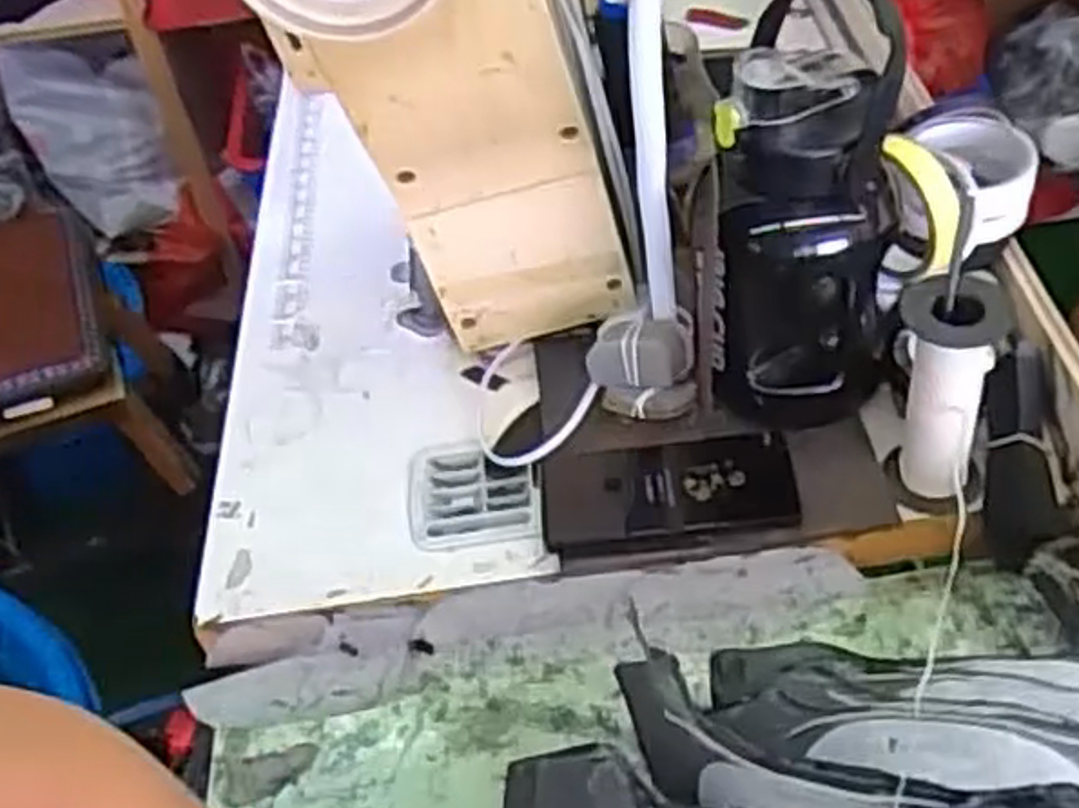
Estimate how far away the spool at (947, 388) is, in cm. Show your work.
Endpoints: (955, 276), (952, 507)
Actual span ≈ 13.3 cm
Span in the image = √((955 - 952)² + (507 - 276)²) = 231 px
Focal length ≈ 1160 px
Distance from the camera = focal length × actual span / span in the image = 1160 × 13.3 / 231 = 66.8 cm
